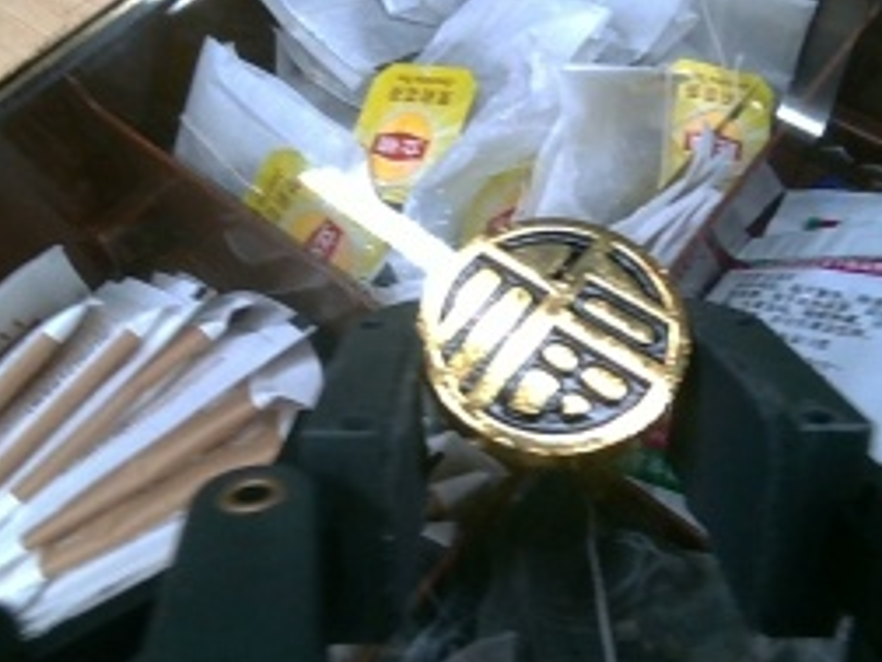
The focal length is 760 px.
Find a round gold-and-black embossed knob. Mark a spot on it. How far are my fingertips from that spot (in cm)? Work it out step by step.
Where the fingertips would meet: pixel (545, 352), depth ≈ 11.2 cm
Round gold-and-black embossed knob: pixel (554, 338), depth ≈ 9.1 cm
Forward = object depth − fingertip depth = 9.1 − 11.2 = -2.1 cm
Right of the fingertips ≈ -0.1 cm
Down from the fingertips ≈ -0.3 cm
Straight-line distance = √(forward² + right² + down²) = √((-2.1)² + (-0.1)² + (-0.3)²) = 2.1 cm
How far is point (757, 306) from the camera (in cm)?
15.8
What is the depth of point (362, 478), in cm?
7.1
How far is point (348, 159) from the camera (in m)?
0.159
